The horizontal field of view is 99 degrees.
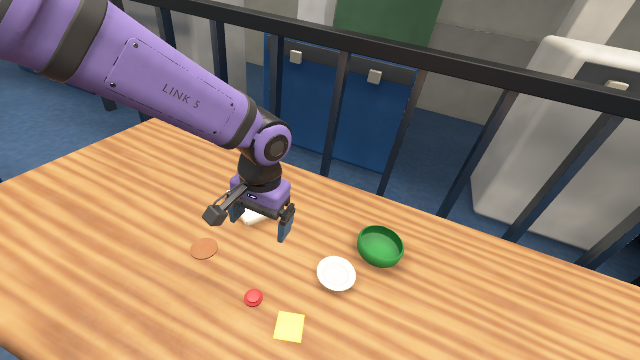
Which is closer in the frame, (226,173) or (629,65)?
(226,173)

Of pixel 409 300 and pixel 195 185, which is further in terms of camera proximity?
pixel 195 185

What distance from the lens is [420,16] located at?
380.8cm

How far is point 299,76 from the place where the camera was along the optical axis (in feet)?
8.355

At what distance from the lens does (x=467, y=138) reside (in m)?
3.803

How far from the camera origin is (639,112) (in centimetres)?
138.5

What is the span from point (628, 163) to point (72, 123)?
15.540 ft

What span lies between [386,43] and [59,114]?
3.393m

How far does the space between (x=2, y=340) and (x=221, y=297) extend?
45.1 centimetres

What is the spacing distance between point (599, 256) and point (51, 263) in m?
2.914

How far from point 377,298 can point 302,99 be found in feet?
7.231

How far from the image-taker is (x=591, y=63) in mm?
1661

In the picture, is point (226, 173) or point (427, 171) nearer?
point (226, 173)

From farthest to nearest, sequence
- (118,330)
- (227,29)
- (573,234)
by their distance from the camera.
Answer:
(227,29)
(573,234)
(118,330)

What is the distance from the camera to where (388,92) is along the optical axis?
2.326 m

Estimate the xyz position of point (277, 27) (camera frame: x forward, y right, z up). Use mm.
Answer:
(1833, -284, 1018)

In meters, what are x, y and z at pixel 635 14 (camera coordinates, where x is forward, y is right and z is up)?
(3.141, 3.610, 1.893)

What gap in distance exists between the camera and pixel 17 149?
237.4cm

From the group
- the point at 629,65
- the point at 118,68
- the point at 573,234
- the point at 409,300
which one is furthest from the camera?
the point at 573,234

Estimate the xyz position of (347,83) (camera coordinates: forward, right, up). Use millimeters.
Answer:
(2415, 242, 849)

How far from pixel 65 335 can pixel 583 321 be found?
4.543ft

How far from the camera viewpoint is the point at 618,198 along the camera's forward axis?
1998 millimetres

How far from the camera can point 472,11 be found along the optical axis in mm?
3659
